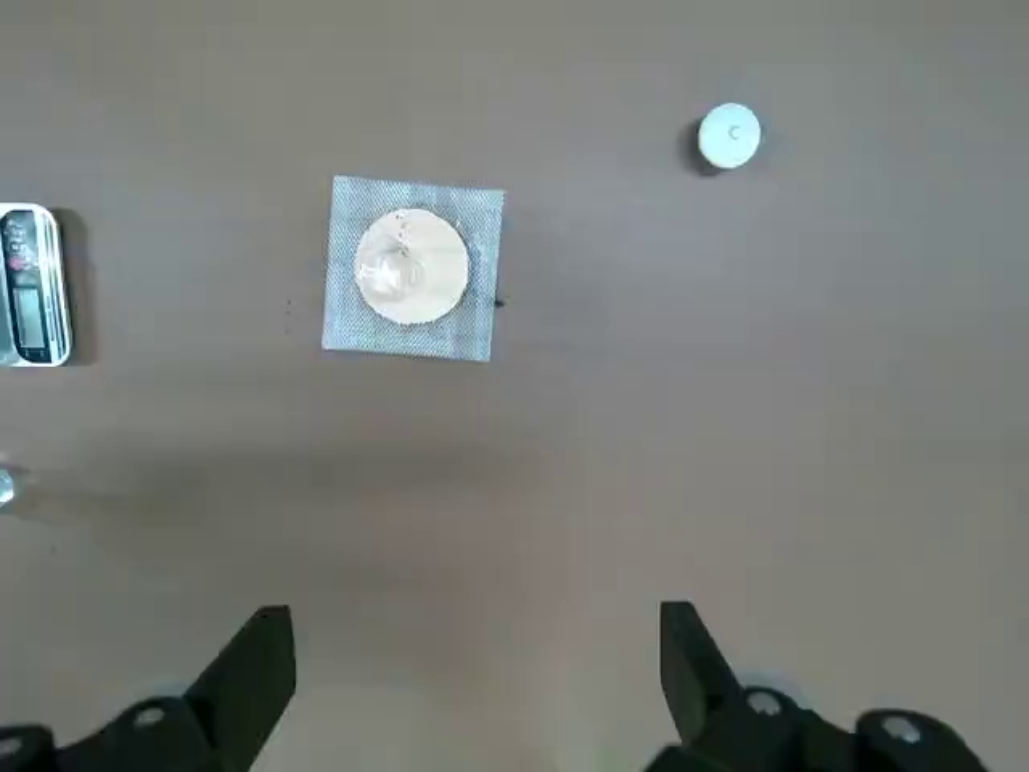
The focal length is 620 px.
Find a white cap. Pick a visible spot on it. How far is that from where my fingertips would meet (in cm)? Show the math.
Where the fingertips would meet: pixel (482, 606), depth: about 15.6 cm
White cap: pixel (730, 129), depth: about 51.9 cm
Forward = object depth - fingertip depth = 51.9 - 15.6 = 36.3 cm
Right of the fingertips: about 18.8 cm
Down from the fingertips: about -27.2 cm
Straight-line distance = sqrt(forward^2 + right^2 + down^2) = sqrt(36.3^2 + 18.8^2 + (-27.2)^2) = 49.1 cm
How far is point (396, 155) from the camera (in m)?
0.566
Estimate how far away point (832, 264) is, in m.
0.573
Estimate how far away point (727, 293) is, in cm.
57.9
